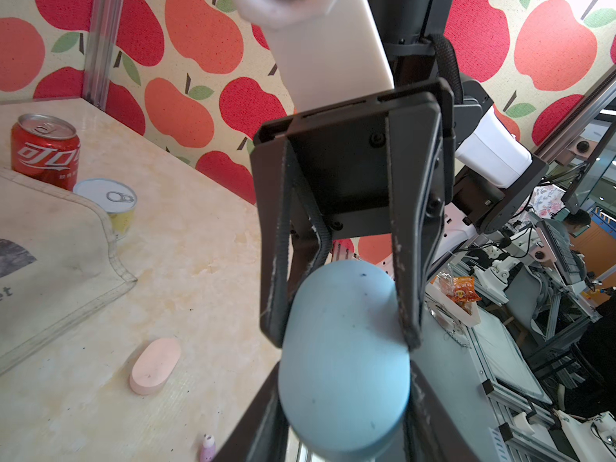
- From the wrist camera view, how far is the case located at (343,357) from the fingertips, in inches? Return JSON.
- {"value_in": 1.0}
